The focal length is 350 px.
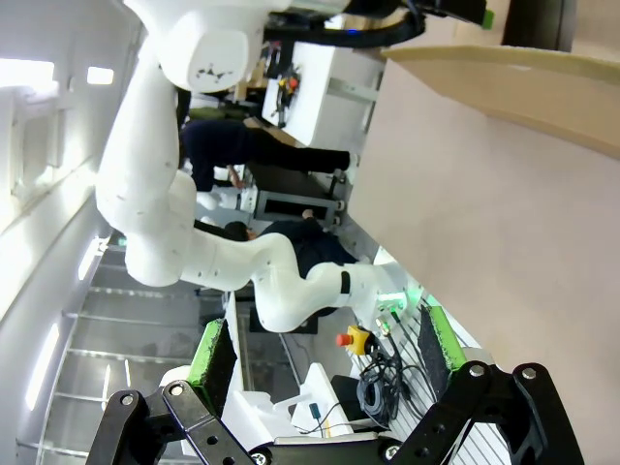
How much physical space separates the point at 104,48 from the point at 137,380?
391.0 centimetres

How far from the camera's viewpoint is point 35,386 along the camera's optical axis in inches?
93.52

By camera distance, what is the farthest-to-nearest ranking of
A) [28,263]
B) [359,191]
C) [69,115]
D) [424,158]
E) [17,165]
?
[69,115]
[28,263]
[17,165]
[359,191]
[424,158]

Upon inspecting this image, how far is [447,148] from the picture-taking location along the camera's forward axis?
0.61 metres

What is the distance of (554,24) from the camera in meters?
0.36

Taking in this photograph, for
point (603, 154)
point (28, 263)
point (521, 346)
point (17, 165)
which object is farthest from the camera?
point (28, 263)

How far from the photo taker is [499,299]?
1.563 ft

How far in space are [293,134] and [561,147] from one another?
4.789 ft

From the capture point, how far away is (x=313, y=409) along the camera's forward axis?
108.1 cm

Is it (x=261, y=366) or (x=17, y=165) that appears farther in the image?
(x=261, y=366)

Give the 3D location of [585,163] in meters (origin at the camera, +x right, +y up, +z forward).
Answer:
(0.350, 0.099, 0.348)

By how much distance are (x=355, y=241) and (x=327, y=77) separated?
1575 millimetres

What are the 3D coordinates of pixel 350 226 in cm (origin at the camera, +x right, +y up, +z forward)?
(31.9, 11.8, 289.3)

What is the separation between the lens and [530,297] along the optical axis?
0.42 meters

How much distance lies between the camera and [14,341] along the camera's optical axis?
208.6 centimetres

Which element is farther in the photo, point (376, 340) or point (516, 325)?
point (376, 340)

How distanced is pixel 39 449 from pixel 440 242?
3680 mm

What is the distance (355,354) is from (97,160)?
15.217 feet

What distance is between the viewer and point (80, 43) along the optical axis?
263.7 centimetres

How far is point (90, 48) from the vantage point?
9.713 feet

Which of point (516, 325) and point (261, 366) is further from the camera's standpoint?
point (261, 366)

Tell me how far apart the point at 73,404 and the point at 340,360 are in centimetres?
268.7

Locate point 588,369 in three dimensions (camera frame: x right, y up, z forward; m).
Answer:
(0.340, -0.158, 0.318)
